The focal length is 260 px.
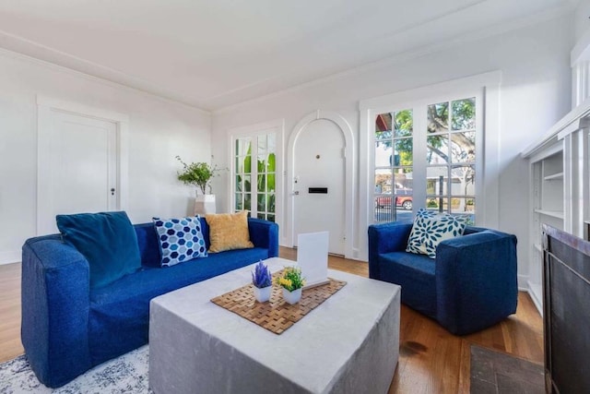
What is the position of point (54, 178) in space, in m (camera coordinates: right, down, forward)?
(-3.23, -0.25, 3.49)

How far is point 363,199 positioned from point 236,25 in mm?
2438

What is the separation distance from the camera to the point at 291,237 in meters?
4.17

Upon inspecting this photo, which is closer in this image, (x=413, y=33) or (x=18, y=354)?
(x=18, y=354)

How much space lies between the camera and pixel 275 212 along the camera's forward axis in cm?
439

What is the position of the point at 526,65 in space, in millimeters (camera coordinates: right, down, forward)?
(2184, -1242, 2447)

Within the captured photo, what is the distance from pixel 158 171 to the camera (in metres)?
4.57

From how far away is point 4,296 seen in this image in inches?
87.6

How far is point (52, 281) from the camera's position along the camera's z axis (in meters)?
1.17

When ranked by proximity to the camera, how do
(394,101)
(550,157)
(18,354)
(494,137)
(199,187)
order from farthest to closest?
(199,187) → (394,101) → (494,137) → (550,157) → (18,354)

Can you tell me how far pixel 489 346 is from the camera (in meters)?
1.61

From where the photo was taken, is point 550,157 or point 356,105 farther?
point 356,105

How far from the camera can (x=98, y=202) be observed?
12.9 feet

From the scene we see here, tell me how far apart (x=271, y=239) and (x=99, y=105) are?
11.5 feet

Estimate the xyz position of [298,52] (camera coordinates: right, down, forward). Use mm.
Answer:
(38, -1708, 3066)

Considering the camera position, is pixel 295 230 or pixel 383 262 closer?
pixel 383 262

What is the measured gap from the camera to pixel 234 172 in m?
5.09

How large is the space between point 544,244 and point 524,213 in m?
1.81

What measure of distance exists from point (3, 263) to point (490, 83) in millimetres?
5804

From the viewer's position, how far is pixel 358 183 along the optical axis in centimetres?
349

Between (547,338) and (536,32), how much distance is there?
2755 millimetres

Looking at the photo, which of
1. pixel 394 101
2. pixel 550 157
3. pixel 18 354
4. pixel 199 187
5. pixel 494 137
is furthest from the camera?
pixel 199 187

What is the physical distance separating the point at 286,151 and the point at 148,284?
301 centimetres
